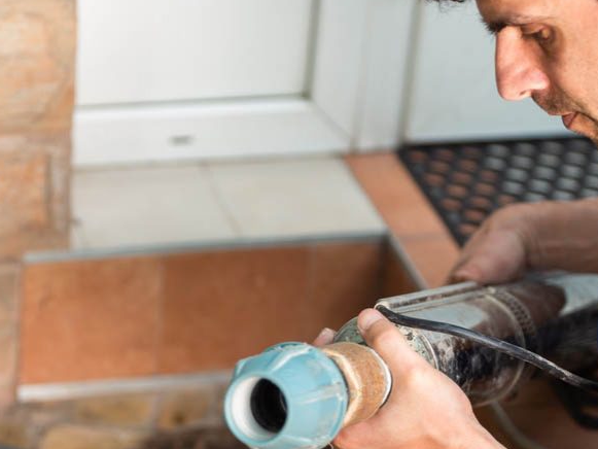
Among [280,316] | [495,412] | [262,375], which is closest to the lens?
[262,375]

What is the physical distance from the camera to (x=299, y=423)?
108cm

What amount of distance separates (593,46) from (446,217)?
3.68ft

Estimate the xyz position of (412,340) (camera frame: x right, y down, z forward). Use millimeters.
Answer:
(107, 110, 1333)

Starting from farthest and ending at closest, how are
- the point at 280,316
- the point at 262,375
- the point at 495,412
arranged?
the point at 280,316
the point at 495,412
the point at 262,375

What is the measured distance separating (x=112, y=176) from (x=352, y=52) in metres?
0.46

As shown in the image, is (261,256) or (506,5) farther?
(261,256)

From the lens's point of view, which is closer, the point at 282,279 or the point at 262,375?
the point at 262,375

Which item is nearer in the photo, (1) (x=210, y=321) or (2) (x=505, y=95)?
(2) (x=505, y=95)

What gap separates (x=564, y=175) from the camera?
248 centimetres

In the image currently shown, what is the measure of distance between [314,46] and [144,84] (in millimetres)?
303

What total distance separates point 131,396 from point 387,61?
29.0 inches

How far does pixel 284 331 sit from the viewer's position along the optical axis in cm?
224

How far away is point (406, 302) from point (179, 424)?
807 millimetres

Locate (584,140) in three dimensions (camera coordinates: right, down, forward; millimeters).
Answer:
(525, -154, 2617)

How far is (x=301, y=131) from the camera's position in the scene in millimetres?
2443

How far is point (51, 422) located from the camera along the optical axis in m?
2.11

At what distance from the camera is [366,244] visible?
2.24 meters

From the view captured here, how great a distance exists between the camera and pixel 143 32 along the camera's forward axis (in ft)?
7.49

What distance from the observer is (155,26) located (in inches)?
90.0

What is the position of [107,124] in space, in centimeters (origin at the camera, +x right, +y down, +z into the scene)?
(-32, -17, 231)

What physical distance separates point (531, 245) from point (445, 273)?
45 centimetres

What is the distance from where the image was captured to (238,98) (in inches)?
94.9
